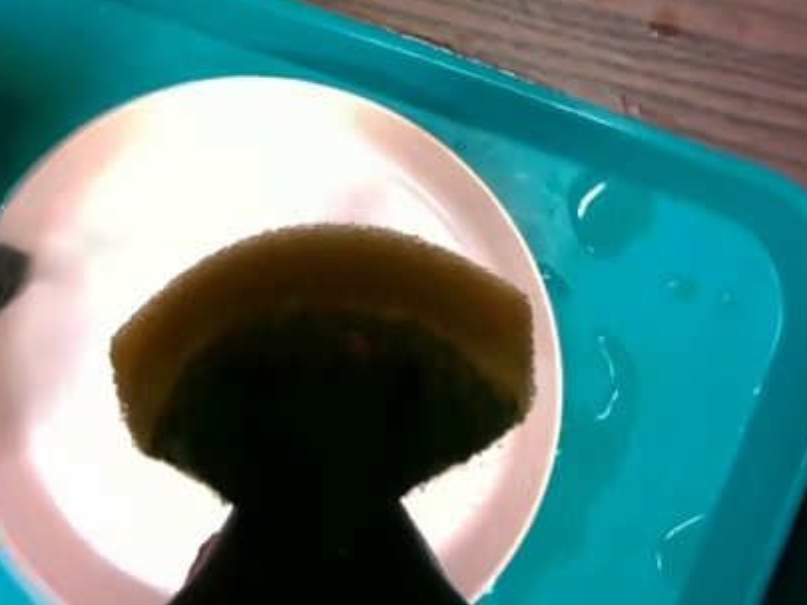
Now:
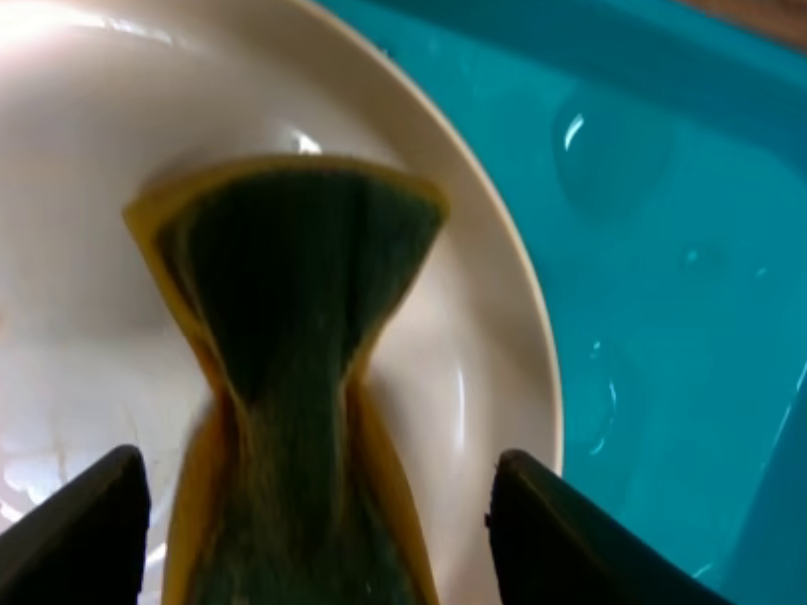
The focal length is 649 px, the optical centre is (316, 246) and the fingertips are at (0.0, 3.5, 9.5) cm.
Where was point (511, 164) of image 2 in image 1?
[542, 221]
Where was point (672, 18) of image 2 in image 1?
[641, 130]
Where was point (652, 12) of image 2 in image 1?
[627, 127]
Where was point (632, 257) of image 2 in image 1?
[628, 283]
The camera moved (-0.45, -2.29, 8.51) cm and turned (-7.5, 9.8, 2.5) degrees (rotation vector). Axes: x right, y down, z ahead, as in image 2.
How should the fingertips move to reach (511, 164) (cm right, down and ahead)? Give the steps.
Same point in image 1: (542, 221)
Lens distortion: small
With the camera's turn undone = (542, 221) rotated by (7.5, -9.8, -2.5) degrees = (423, 131)
Parallax in x = 423 - 511 = -88 px
Pixels from centre = 423 - 316 = 107 px
Depth = (focal length * move right - pixels from centre * move ahead) / parallax = (649 * (-0.45) - 107 * 8.51) / (-88) = (-292.05 - 910.57) / (-88) = -1202.62 / (-88) = 13.7 cm
Right of the camera = (x - centre x) * depth / focal length = (511 - 316) * 13.7 / 649 = 4.1 cm
Down from the camera = (y - centre y) * depth / focal length = (164 - 246) * 13.7 / 649 = -1.7 cm
Offset = (right, down, depth) - fingertips = (4.1, -1.7, 13.7) - (0.0, 3.5, 9.5) = (4.1, -5.2, 4.2) cm
Would the fingertips close on that exact spot? no
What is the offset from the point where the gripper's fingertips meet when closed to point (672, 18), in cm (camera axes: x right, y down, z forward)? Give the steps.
Same point in image 1: (641, 130)
Lens distortion: small
With the camera's turn undone = (641, 130) rotated by (7.5, -9.8, -2.5) degrees = (513, 39)
Parallax in x = 513 - 672 = -159 px
Pixels from centre = 513 - 316 = 197 px
Depth = (focal length * move right - pixels from centre * move ahead) / parallax = (649 * (-0.45) - 197 * 8.51) / (-159) = (-292.05 - 1676.47) / (-159) = -1968.52 / (-159) = 12.4 cm
Right of the camera = (x - centre x) * depth / focal length = (672 - 316) * 12.4 / 649 = 6.8 cm
Down from the camera = (y - centre y) * depth / focal length = (18 - 246) * 12.4 / 649 = -4.4 cm
Offset = (right, down, depth) - fingertips = (6.8, -4.4, 12.4) - (0.0, 3.5, 9.5) = (6.8, -7.9, 2.9) cm
Would the fingertips close on that exact spot? no
